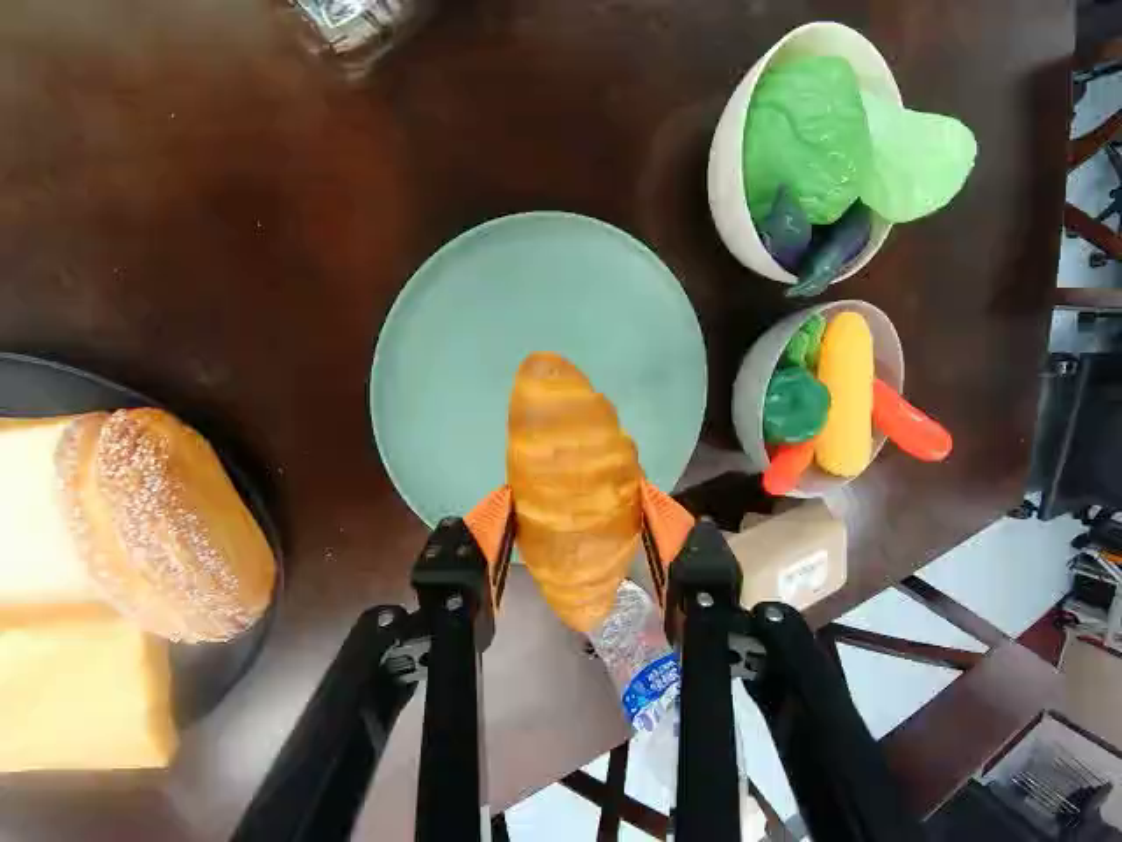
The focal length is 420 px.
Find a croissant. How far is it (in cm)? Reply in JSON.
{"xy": [574, 474], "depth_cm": 17.1}
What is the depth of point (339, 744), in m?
0.09
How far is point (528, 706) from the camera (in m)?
0.38
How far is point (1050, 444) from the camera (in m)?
2.08
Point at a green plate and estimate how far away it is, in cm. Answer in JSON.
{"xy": [532, 281], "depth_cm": 28.7}
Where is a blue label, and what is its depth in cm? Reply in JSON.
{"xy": [660, 674], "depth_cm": 28.2}
